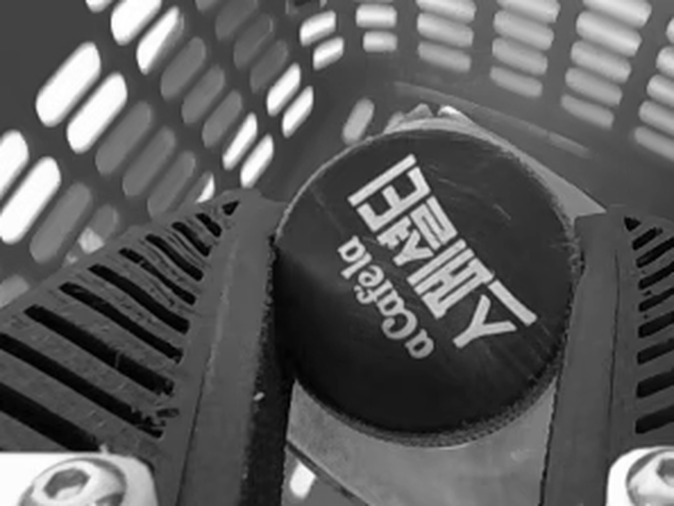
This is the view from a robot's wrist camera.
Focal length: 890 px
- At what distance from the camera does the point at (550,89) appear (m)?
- Around 0.367 m
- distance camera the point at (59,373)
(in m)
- Around 0.096 m
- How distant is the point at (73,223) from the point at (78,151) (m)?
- Around 0.026 m
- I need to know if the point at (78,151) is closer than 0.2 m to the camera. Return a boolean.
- False
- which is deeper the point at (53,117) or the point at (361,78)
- The point at (361,78)
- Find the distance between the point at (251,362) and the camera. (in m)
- Around 0.095 m
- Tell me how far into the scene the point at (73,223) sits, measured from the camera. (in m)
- Around 0.305 m
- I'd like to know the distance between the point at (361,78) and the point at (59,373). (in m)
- Around 0.329 m
